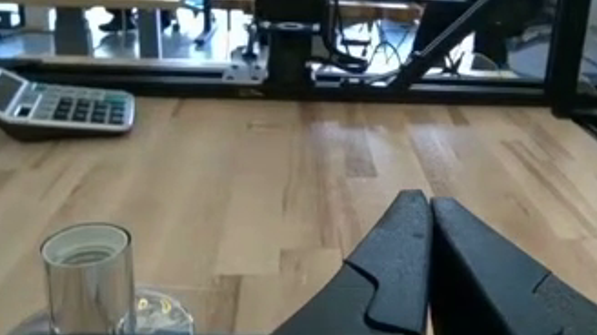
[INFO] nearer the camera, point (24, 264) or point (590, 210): Point (24, 264).
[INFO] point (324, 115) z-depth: 60cm.
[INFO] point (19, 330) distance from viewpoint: 32cm.
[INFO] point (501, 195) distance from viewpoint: 46cm.
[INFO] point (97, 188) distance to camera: 46cm.
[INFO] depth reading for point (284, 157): 51cm.
